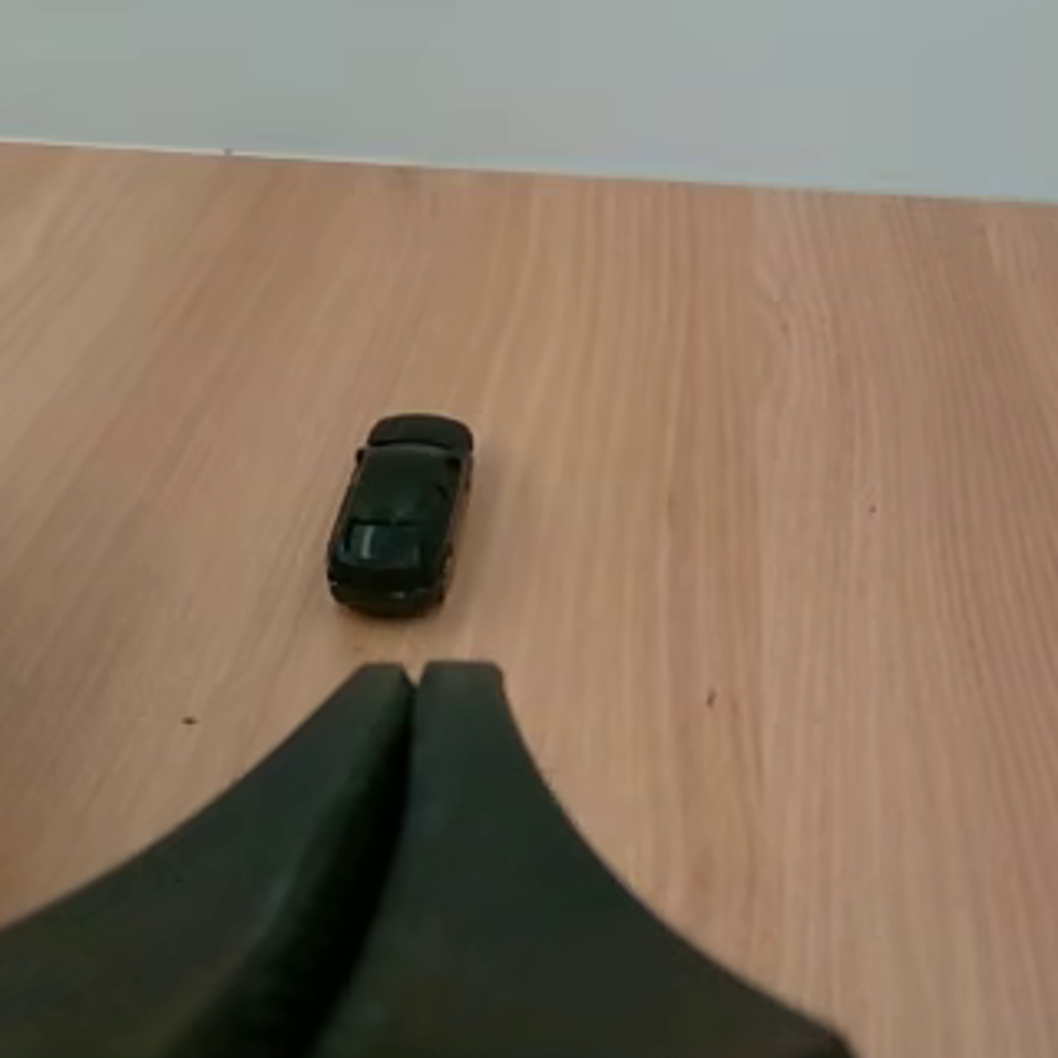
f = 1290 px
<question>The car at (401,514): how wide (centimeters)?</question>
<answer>My estimate is 3 centimeters.</answer>
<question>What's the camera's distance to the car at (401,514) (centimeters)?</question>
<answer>The car at (401,514) sits about 30 centimeters away.</answer>
